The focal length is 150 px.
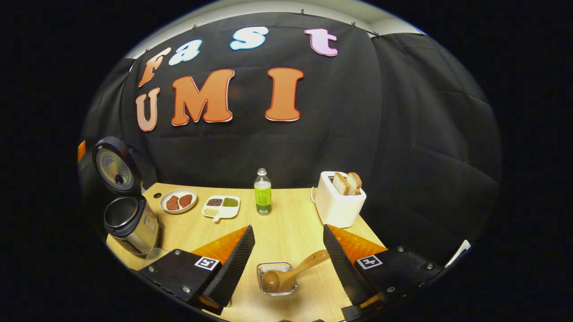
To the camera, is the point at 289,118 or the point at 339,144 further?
the point at 339,144

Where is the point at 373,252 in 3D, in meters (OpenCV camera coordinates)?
(0.063, 0.074, 0.072)

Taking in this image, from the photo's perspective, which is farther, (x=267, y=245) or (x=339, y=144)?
(x=339, y=144)

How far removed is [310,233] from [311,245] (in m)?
0.056

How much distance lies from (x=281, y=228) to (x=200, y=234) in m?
0.298

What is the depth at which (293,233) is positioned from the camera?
43.5cm

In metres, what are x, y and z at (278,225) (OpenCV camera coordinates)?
(-0.032, 0.249, 0.477)

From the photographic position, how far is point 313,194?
0.682 m

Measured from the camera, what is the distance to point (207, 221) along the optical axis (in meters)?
0.456

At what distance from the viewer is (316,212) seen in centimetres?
54.8

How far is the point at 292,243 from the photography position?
388 millimetres

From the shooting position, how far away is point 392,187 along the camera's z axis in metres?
0.619

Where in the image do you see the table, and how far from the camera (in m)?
(287, 224), 0.482 m

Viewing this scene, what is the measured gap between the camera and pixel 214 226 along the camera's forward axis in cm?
43.4

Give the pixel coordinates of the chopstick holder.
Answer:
(278,293)

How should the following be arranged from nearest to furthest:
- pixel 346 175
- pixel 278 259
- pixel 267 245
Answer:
1. pixel 278 259
2. pixel 267 245
3. pixel 346 175

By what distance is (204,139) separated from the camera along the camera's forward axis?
619 millimetres

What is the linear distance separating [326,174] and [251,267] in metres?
0.453

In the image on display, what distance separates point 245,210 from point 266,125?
0.433m
